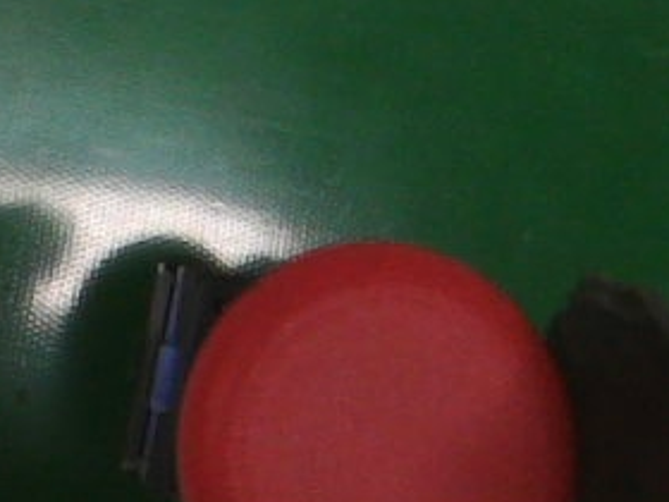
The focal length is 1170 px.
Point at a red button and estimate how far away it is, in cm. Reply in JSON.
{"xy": [376, 445], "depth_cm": 11.1}
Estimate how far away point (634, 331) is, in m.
0.109
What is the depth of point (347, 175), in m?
0.190
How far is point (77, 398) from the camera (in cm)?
17.8
